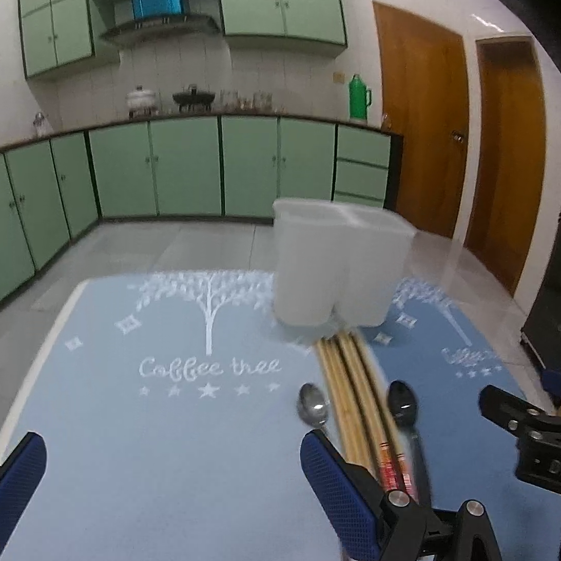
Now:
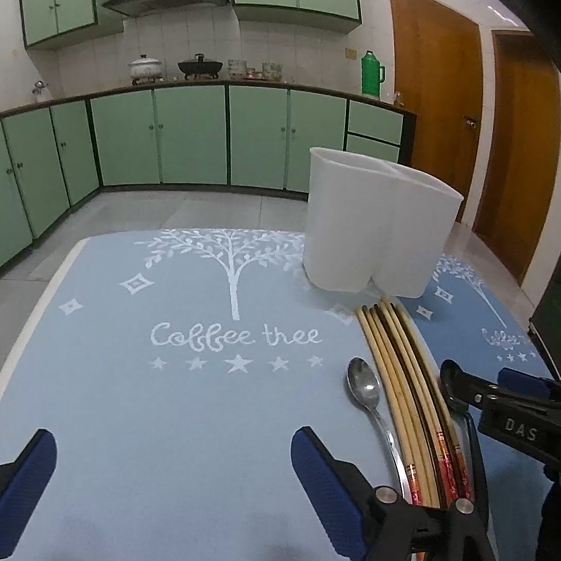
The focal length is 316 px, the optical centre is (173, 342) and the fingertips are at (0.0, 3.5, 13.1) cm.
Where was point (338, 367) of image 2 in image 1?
[292, 391]
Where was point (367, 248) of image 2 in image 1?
[325, 287]
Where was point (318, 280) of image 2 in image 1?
[284, 316]
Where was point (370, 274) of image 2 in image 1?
[331, 309]
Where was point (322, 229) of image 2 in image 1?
[286, 274]
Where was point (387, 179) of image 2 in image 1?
[342, 227]
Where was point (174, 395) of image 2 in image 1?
[155, 416]
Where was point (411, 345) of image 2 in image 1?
[363, 369]
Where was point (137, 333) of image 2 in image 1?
[126, 367]
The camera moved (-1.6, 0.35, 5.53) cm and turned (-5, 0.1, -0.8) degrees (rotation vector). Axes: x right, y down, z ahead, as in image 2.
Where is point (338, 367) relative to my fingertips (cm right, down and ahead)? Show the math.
Match in image 1: (292, 391)
Lens distortion: too large to triangulate
Estimated depth ≈ 20.5 cm
Right of the camera ≈ 11.9 cm
Down from the camera ≈ 1.8 cm
From the fingertips = (right, down, depth) - fingertips = (11.9, 1.8, 20.5) - (0.0, 3.5, 13.1) = (11.9, -1.7, 7.4) cm
Between the fingers? no
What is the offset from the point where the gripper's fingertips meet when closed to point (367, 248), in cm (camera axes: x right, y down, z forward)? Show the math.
Match in image 1: (325, 287)
Lens distortion: too large to triangulate
Estimated depth ≈ 22.9 cm
Right of the camera ≈ 17.0 cm
Down from the camera ≈ -8.2 cm
From the fingertips = (right, down, depth) - fingertips = (17.0, -8.2, 22.9) - (0.0, 3.5, 13.1) = (17.0, -11.7, 9.8) cm
Between the fingers? no
